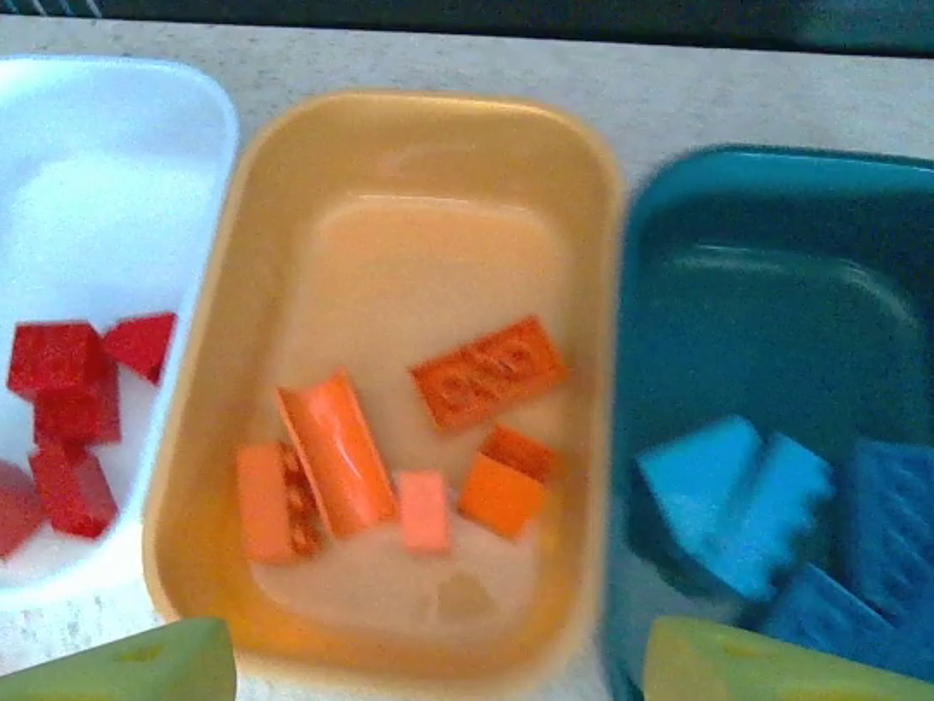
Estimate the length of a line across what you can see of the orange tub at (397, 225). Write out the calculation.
Real size ~ 16.2 cm
Edges: (178, 379), (609, 405)
Size in the image = sqrt((609 - 178)**2 + (405 - 379)**2) = 432 px
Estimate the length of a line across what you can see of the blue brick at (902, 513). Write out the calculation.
Real size ~ 6.8 cm
Edges: (902, 444), (902, 615)
Size in the image = 615 - 444 = 171 px
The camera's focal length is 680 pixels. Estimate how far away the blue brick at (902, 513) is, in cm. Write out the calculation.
Distance = focal length * real size / size in the image = 680 * 6.8 / 171 = 27.0 cm
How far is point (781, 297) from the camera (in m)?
0.318
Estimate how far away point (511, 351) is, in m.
0.298
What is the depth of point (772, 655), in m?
0.076
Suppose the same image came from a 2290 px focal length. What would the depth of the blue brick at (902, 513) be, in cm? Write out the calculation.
Distance = focal length * real size / size in the image = 2290 * 6.8 / 171 = 91.1 cm
